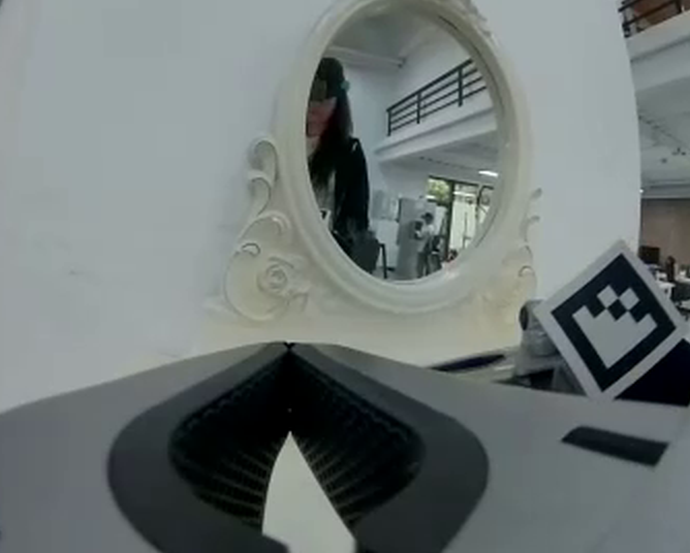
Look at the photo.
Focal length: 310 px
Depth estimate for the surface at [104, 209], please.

Close to 17.8 in.

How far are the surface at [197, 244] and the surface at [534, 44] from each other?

They're about 35.1 in apart.

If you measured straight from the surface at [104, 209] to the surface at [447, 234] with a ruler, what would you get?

About 26.1 in apart.

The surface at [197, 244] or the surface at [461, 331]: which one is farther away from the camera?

The surface at [461, 331] is further.

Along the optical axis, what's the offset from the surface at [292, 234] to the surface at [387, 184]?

It's 3.4 in farther away.

